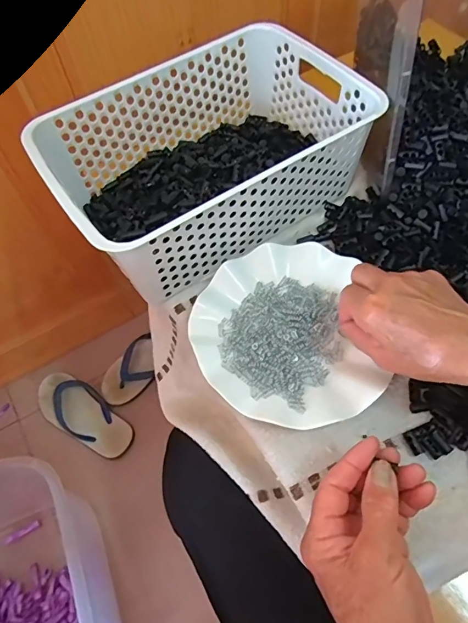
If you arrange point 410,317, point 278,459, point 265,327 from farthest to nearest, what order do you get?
point 265,327, point 278,459, point 410,317

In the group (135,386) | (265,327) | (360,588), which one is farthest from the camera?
(135,386)

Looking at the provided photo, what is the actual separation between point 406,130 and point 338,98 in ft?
0.281

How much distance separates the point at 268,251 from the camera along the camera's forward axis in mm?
439

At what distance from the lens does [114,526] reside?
78.5cm

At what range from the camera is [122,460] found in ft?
2.779

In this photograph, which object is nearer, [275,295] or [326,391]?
[326,391]

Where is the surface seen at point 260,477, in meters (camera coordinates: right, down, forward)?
(0.025, 0.160, 0.413)

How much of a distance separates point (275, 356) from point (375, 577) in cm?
18.6

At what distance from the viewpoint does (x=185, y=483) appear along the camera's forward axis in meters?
0.451

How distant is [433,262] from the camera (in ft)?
1.391

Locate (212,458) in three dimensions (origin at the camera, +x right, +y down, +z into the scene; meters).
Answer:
(-0.021, 0.148, 0.432)

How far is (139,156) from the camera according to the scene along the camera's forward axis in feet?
1.655

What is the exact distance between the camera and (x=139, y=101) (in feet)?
1.525

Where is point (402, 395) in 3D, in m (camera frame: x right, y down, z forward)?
(0.148, 0.074, 0.378)

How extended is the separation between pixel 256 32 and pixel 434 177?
0.836ft

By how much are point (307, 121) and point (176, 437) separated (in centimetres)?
39.9

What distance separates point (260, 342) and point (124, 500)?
0.580 meters

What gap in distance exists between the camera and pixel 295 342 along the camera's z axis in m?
0.397

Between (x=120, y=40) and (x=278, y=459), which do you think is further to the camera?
(x=120, y=40)

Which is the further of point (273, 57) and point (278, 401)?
point (273, 57)

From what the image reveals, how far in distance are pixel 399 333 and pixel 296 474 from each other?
141 millimetres

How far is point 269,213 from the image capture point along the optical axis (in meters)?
0.422
